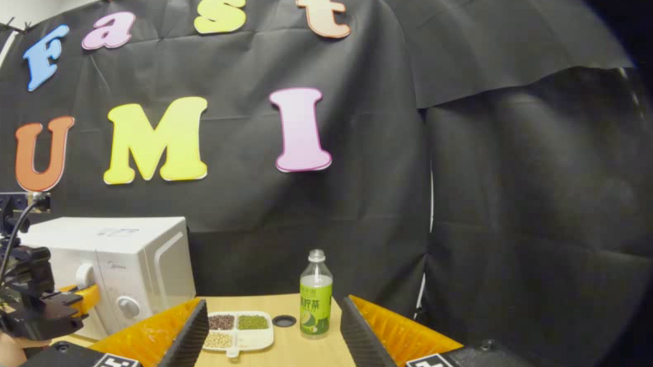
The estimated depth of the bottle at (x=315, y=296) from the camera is 0.45 meters.
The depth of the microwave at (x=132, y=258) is 0.30 meters.
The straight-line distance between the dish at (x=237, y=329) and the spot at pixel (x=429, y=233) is 0.74 meters.
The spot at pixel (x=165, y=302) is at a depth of 0.38 meters.
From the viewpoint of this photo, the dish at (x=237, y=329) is 0.45 meters away.
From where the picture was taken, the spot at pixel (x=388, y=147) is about 0.88 meters away.
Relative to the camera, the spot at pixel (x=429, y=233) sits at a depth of 0.92 meters.
